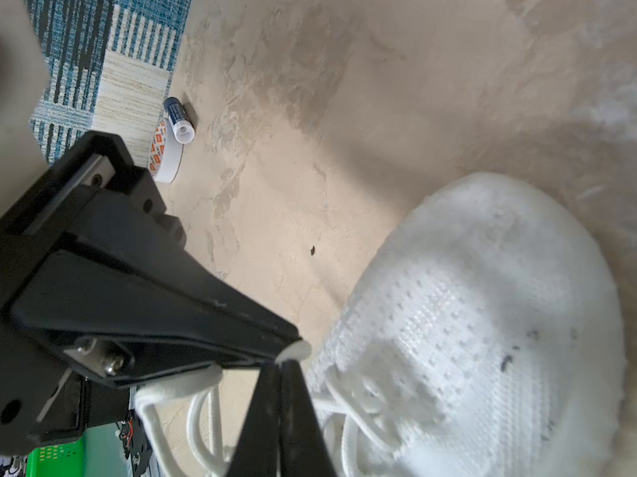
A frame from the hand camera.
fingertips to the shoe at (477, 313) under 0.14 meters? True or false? true
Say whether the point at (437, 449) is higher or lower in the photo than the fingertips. lower
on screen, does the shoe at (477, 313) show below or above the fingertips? above
